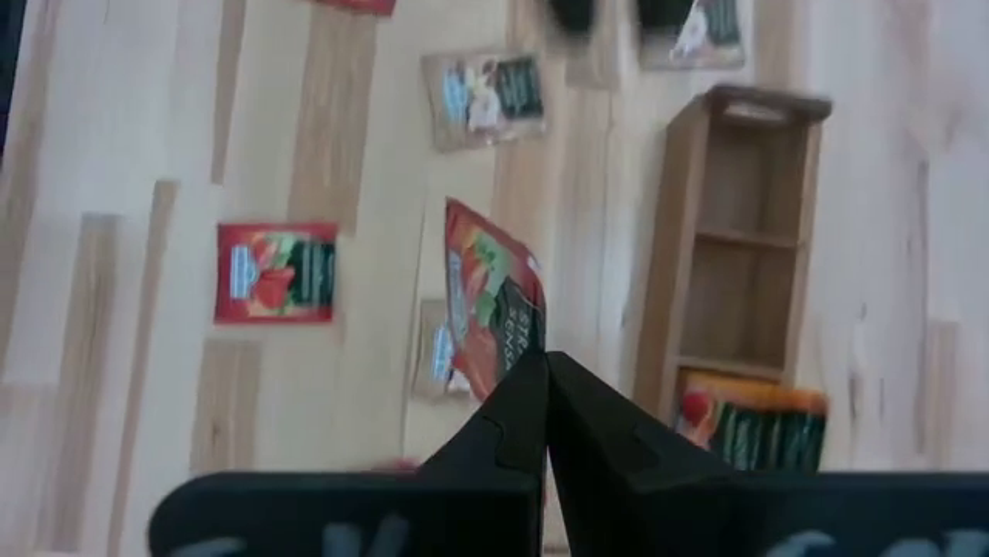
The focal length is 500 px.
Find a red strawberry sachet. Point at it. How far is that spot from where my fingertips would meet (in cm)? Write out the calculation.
Where the fingertips would meet: pixel (545, 368), depth ≈ 10.9 cm
Red strawberry sachet: pixel (275, 256), depth ≈ 32.3 cm
Ahead = object depth - fingertip depth = 32.3 - 10.9 = 21.4 cm
Right of the fingertips ≈ -15.3 cm
Down from the fingertips ≈ -3.6 cm
Straight-line distance = √(ahead² + right² + down²) = √(21.4² + (-15.3)² + (-3.6)²) = 26.6 cm
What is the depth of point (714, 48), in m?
0.348
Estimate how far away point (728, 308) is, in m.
0.333
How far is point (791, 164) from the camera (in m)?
0.311
